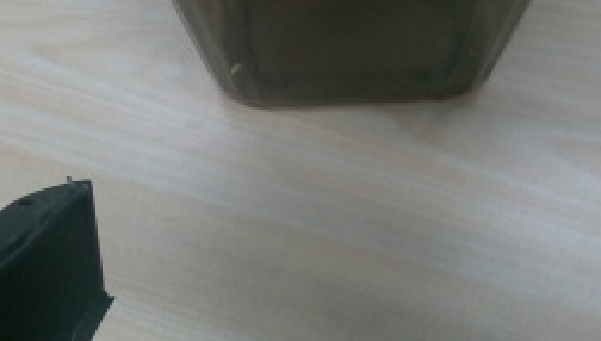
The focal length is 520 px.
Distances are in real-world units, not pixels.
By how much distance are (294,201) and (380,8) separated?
0.267 ft

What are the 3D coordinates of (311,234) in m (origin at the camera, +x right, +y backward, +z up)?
(0.004, -0.199, -0.024)

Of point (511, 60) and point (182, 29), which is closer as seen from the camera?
point (511, 60)

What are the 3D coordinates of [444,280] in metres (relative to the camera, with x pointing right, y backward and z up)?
(0.052, -0.186, -0.039)

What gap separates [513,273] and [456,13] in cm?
9.4

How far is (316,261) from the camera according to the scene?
0.194 metres

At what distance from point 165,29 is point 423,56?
132mm

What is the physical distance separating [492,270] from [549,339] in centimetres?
2.9

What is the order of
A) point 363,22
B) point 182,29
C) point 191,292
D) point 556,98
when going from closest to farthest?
point 363,22
point 191,292
point 556,98
point 182,29

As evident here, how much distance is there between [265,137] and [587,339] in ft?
0.461

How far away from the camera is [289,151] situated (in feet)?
0.712

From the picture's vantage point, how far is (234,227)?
0.666ft

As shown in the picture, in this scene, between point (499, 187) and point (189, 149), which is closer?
point (499, 187)

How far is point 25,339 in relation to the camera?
0.066 metres

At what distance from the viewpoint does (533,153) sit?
20.7 cm

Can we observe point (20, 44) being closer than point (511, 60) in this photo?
No

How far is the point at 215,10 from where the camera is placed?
0.164 m

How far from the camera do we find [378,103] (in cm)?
22.5

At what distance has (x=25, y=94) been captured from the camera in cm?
24.4

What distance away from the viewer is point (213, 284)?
0.193 m

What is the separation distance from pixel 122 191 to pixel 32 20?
4.72 inches

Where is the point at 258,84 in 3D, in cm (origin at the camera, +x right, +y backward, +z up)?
(-1.7, -20.7, 3.4)

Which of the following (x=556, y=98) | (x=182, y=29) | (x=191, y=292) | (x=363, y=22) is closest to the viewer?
(x=363, y=22)
